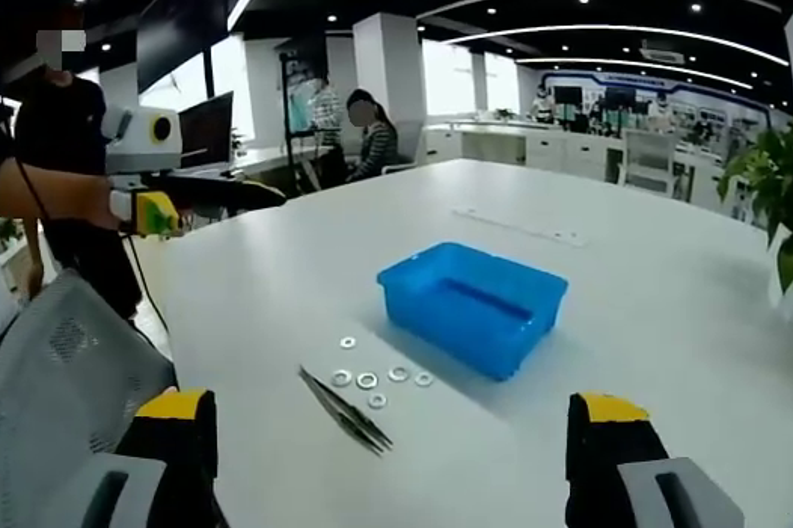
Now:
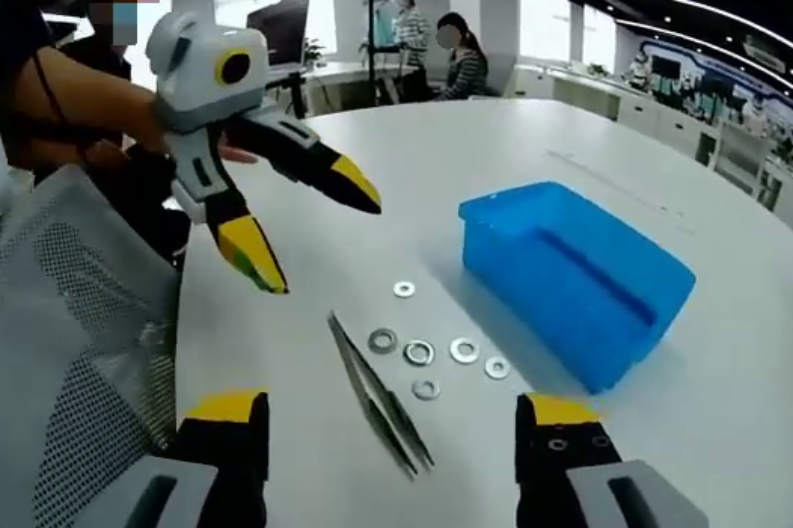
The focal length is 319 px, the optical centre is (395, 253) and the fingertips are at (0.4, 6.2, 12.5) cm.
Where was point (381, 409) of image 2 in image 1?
[349, 418]
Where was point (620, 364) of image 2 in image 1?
[514, 357]
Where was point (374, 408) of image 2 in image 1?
[344, 418]
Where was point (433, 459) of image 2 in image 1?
[392, 441]
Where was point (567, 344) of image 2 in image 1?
[470, 353]
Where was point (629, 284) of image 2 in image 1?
[516, 301]
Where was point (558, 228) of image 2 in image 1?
[456, 275]
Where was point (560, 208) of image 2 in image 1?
[455, 260]
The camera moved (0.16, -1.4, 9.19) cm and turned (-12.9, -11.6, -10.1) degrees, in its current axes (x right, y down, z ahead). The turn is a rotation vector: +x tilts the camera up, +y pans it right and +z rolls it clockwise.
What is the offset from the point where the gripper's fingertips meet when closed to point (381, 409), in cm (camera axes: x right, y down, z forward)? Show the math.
Same point in image 1: (349, 418)
Lens distortion: too large to triangulate
Estimated depth ≈ 16.2 cm
Right of the camera ≈ -0.8 cm
Down from the camera ≈ 8.7 cm
From the fingertips = (right, down, depth) − fingertips = (-0.8, 8.7, 16.2) − (0.4, 6.2, 12.5) = (-1.2, 2.5, 3.7) cm
Is that point where the fingertips would close? no
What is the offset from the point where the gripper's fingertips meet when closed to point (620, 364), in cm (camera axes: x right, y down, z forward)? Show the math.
Same point in image 1: (514, 357)
Lens distortion: too large to triangulate
Estimated depth ≈ 13.4 cm
Right of the camera ≈ 12.2 cm
Down from the camera ≈ 6.0 cm
From the fingertips = (right, down, depth) − fingertips = (12.2, 6.0, 13.4) − (0.4, 6.2, 12.5) = (11.8, -0.2, 0.9) cm
Is that point where the fingertips would close? no
